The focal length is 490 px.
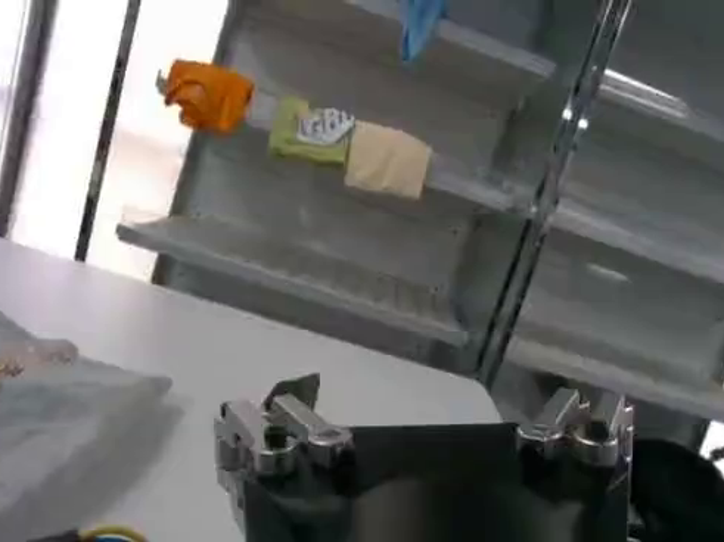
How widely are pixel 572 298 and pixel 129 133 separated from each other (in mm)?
1621

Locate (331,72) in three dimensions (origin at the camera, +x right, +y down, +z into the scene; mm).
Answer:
(-91, -610, 1528)

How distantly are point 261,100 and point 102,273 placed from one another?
0.678 meters

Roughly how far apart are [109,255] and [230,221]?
0.364 m

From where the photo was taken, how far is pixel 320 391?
530 mm

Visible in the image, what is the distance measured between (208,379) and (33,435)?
0.578 feet

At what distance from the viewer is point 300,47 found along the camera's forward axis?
4.995ft

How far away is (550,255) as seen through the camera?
4.925 ft

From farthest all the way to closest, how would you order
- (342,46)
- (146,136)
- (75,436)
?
(146,136) → (342,46) → (75,436)

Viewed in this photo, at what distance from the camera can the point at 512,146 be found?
1.443 meters

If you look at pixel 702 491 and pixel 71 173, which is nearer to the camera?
pixel 702 491

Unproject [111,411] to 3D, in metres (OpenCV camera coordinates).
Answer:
(-0.171, 0.097, 0.350)

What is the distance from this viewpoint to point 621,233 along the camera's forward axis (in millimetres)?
1185

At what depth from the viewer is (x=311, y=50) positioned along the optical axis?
1521 mm

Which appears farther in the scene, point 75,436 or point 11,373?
point 11,373

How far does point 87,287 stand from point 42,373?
10.52 inches

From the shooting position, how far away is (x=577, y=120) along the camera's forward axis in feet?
3.376

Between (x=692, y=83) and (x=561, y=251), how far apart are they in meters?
0.620

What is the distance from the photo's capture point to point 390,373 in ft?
2.104

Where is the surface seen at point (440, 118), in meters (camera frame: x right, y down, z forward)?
(0.248, -0.479, 1.527)

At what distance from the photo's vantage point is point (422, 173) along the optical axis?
3.824 feet

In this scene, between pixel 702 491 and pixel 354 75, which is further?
pixel 354 75

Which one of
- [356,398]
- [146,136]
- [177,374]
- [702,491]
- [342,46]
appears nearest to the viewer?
[177,374]
